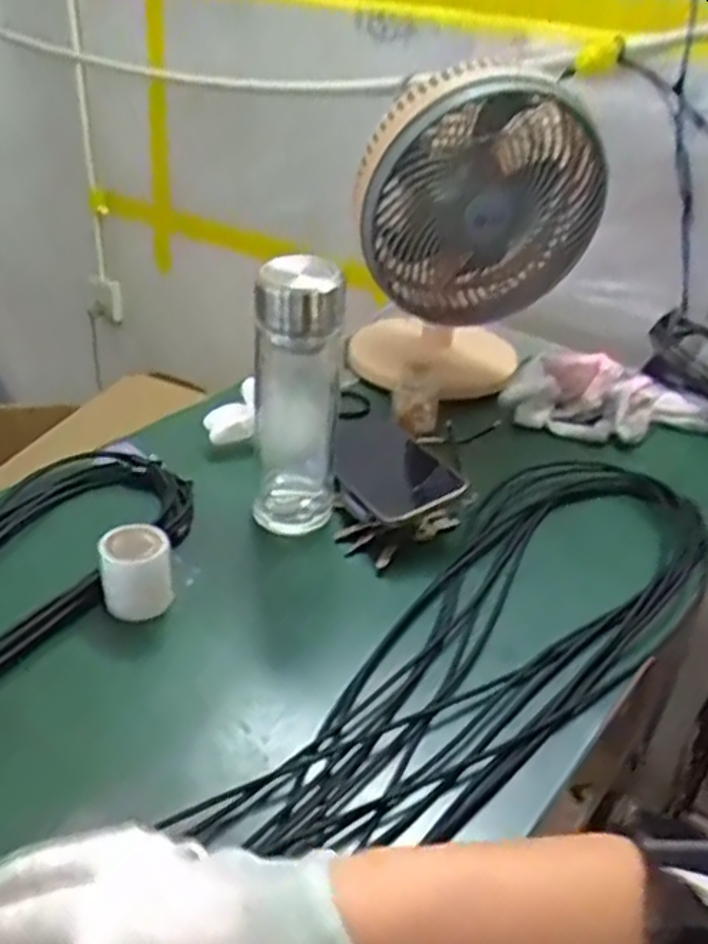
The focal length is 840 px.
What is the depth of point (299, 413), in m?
0.633
